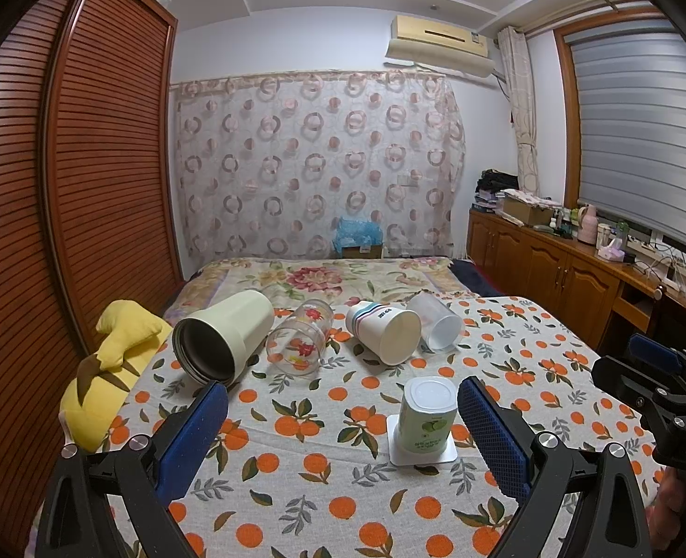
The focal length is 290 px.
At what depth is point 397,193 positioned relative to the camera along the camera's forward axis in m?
2.20

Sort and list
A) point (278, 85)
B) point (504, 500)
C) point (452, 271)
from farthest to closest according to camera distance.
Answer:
point (278, 85)
point (452, 271)
point (504, 500)

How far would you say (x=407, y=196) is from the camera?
220.0 centimetres

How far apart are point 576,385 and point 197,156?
97.38 inches

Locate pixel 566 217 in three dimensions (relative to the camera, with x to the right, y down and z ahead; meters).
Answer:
(1.549, -0.462, 1.518)

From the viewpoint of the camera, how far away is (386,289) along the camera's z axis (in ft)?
4.10

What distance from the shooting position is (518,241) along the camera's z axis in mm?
1663

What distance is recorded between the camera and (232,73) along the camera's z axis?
5.665 feet

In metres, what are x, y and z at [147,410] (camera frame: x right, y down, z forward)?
(-0.226, 0.146, 0.246)

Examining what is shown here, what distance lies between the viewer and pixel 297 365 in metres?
0.34

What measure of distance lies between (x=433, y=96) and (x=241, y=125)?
1.53 m

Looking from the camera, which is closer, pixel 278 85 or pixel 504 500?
pixel 504 500

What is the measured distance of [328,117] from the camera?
195.0cm

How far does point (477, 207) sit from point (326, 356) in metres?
2.32

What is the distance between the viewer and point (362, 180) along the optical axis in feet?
7.08

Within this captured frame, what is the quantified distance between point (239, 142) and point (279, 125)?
1.084 ft

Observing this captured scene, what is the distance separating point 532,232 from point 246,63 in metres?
2.42

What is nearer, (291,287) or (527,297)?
(291,287)

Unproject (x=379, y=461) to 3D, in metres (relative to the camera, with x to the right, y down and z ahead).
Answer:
(0.032, 0.159, 0.212)

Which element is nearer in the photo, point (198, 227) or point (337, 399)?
point (337, 399)

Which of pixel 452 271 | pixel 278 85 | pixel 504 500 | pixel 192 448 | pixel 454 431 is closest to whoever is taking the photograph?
pixel 192 448

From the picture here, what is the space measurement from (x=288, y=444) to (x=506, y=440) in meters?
0.22

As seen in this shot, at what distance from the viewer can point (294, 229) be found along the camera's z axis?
2231 millimetres
